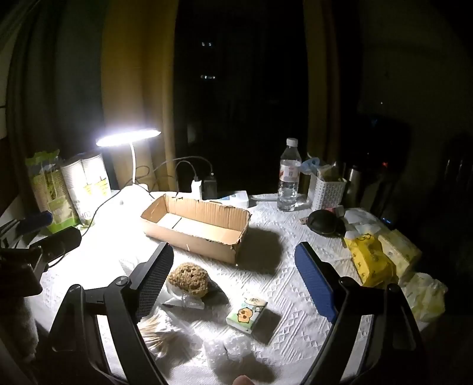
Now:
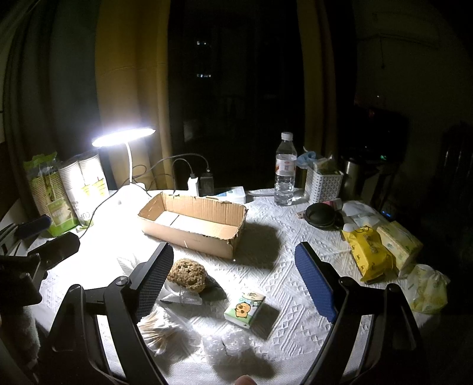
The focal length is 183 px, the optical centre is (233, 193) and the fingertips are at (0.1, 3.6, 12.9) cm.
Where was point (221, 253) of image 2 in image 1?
[223, 257]
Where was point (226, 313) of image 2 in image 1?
[229, 318]
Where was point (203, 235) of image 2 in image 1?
[207, 239]
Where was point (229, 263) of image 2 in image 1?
[231, 268]
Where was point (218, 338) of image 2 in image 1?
[220, 343]
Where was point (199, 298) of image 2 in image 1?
[202, 302]
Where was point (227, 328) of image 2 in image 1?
[229, 333]
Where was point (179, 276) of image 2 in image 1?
[182, 280]
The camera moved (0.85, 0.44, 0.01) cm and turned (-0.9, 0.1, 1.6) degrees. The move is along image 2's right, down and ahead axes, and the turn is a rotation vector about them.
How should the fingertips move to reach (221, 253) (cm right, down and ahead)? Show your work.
Same point in image 1: (223, 257)
Lens distortion: small
With the camera's turn undone = (223, 257) rotated by (0.9, -0.1, -1.6) degrees = (224, 254)
Parallax in x = 224 - 221 = 3 px, too small to triangulate
Depth ~ 37.1 cm
Right of the camera ~ -2.7 cm
Down from the camera ~ 12.6 cm
From the fingertips = (right, down, depth) - fingertips = (-2.7, 12.6, 37.1) - (0.1, 3.6, 12.9) = (-2.8, 9.0, 24.2) cm
If I closed now, would that point be between the fingertips? no
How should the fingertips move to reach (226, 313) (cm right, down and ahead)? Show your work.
Same point in image 1: (229, 318)
Lens distortion: too large to triangulate
Depth ~ 24.6 cm
Right of the camera ~ -1.1 cm
Down from the camera ~ 19.0 cm
From the fingertips = (right, down, depth) - fingertips = (-1.1, 19.0, 24.6) - (0.1, 3.6, 12.9) = (-1.2, 15.4, 11.7) cm
If I closed now, would that point be between the fingertips? no
